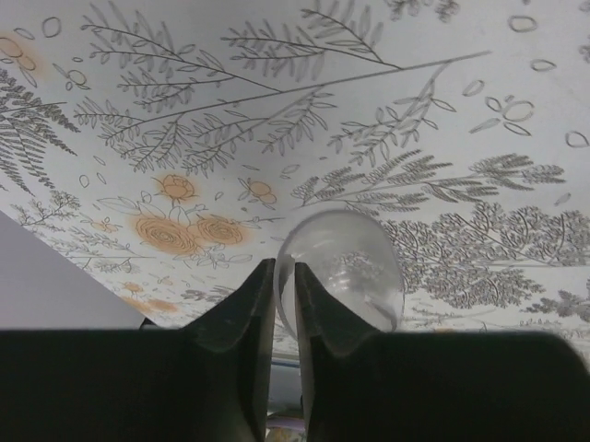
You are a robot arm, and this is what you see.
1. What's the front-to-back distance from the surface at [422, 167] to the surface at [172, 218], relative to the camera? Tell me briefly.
by 6.7cm
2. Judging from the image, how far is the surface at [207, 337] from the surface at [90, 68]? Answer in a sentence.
They're about 11.7cm apart.
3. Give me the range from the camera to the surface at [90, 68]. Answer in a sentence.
That's 13.3cm.
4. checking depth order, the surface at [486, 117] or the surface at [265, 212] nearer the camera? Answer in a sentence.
The surface at [486, 117] is closest.
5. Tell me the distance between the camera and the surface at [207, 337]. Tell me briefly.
7.2cm or so.
